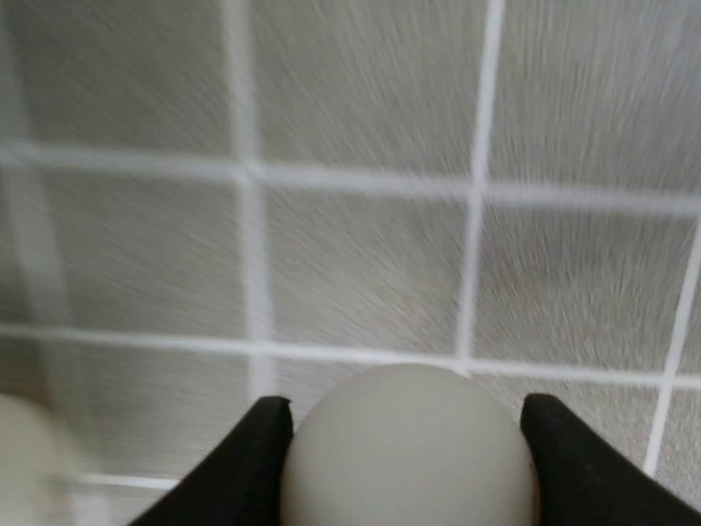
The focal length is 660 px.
How far is the spot at pixel column 50, row 380 from me, looking through this camera? -> About 170 mm.
How far is the spot at pixel column 298, row 302 from me, looking through this camera? -> About 157 mm.
How far is the spot at pixel column 618, row 59 from me, looking through this camera? -> About 129 mm.
How far is the spot at pixel column 31, row 145 from me, looking through this camera? -> About 147 mm.
How far is the spot at pixel column 136, row 372 from me, looking through this camera? -> About 168 mm.
How far is the spot at pixel column 54, row 199 from me, looking through this camera? -> About 151 mm.
Camera distance of the spot at pixel column 504, row 270? -> Roughly 149 mm.
